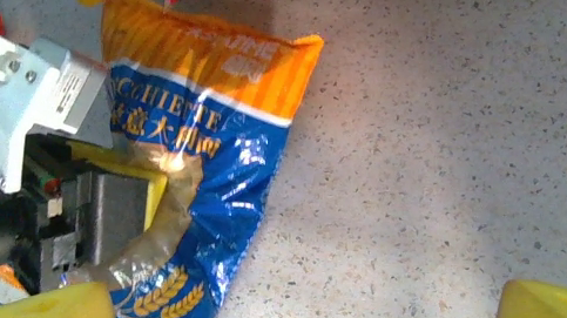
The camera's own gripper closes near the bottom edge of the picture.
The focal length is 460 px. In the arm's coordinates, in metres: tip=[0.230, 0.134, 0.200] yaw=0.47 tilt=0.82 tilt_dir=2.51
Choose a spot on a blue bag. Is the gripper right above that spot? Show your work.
Blue bag: at (214, 159)
Going straight down, the gripper lands at: (453, 269)
Offset right in the image ≈ -0.129 m
Offset up in the image ≈ 0.068 m
Image right, in the arm's axes = (cos(yaw), sin(yaw)) = (cos(0.47), sin(0.47)) = (0.892, 0.453)
Image up, in the arm's axes = (-sin(yaw), cos(yaw)) = (-0.453, 0.892)
Move = offset right × image right + offset up × image up = -0.129 × (0.892, 0.453) + 0.068 × (-0.453, 0.892) = (-0.146, 0.002) m
Goal = tip + move = (0.230, 0.134) + (-0.146, 0.002) = (0.084, 0.136) m
Distance to move = √((-0.146)² + 0.002²) = 0.146 m
Lined up (within 0.02 m)? 0.146 ≥ 0.02, so no
